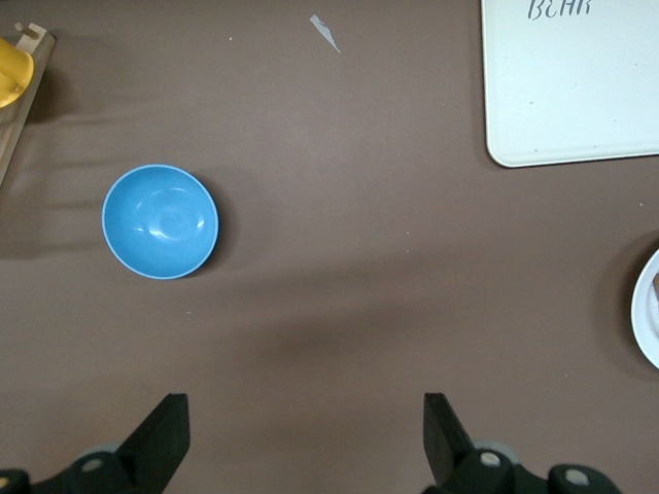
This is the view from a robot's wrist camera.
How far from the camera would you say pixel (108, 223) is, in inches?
18.2 in.
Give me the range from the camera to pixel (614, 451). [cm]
57.6 cm.
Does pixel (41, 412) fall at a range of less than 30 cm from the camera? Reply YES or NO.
NO.
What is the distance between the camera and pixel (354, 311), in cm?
53.7 cm.
